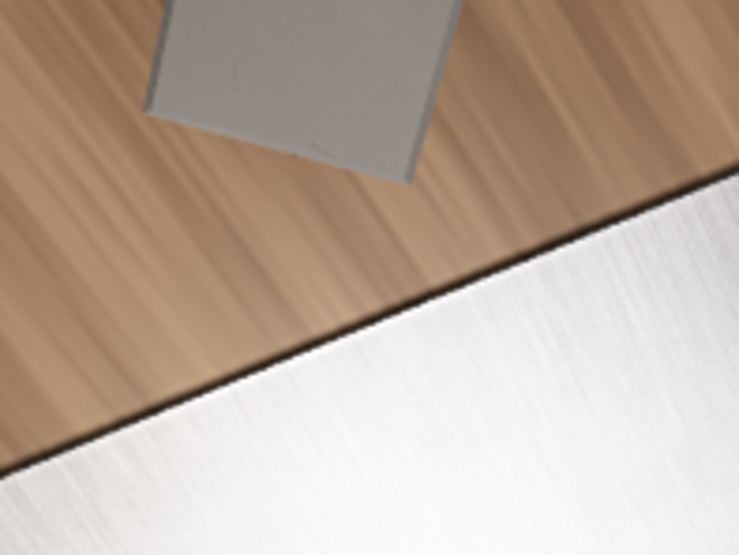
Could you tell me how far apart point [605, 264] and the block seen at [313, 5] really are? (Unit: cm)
About 5.7 centimeters.
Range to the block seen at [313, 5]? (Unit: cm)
About 19.6 centimeters from the camera.
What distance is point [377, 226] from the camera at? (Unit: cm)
The camera is 22.6 centimeters from point [377, 226].
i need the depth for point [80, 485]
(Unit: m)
The camera is 0.244 meters from point [80, 485].
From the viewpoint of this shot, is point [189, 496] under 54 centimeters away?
Yes
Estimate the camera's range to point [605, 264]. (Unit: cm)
The camera is 22.4 centimeters from point [605, 264].
